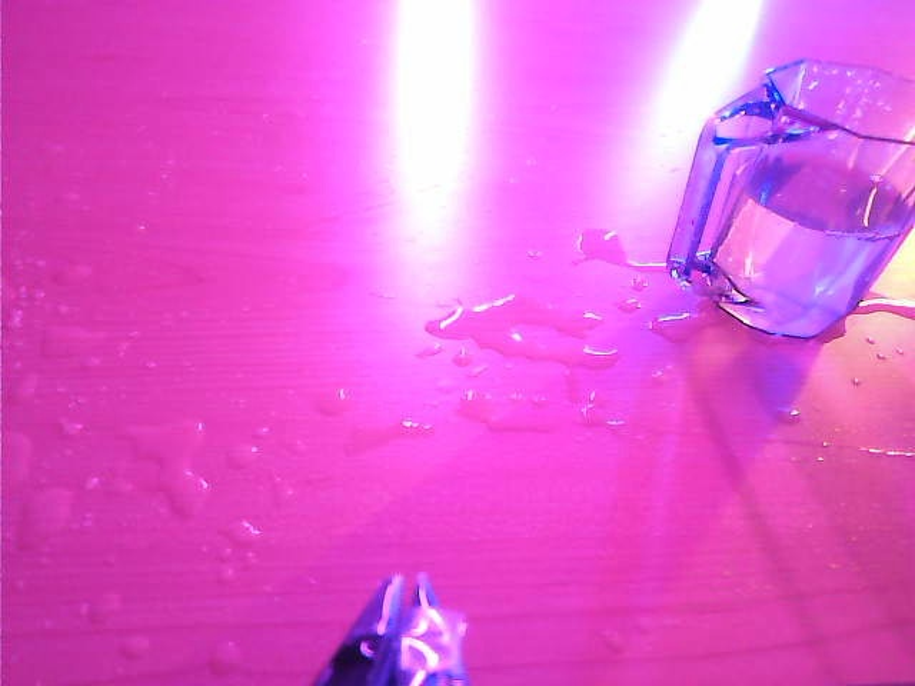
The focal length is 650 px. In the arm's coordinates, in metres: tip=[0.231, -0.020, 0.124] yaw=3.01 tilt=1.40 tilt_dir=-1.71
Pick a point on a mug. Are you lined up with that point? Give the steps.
Mug: pixel (801, 200)
Going straight down, the gripper lands: below the image
Offset right in the image ≈ 0.140 m
Offset up in the image ≈ 0.191 m
Image right, in the arm's axes = (cos(yaw), sin(yaw)) = (cos(3.01), sin(3.01)) = (-0.991, 0.131)
Image up, in the arm's axes = (-sin(yaw), cos(yaw)) = (-0.131, -0.991)
Move = offset right × image right + offset up × image up = 0.140 × (-0.991, 0.131) + 0.191 × (-0.131, -0.991) = (-0.164, -0.171) m
New position = tip + move = (0.231, -0.020) + (-0.164, -0.171) = (0.067, -0.191) m
Length of the move = √((-0.164)² + (-0.171)²) = 0.237 m
Lined up (within 0.02 m)? 0.237 ≥ 0.02, so no
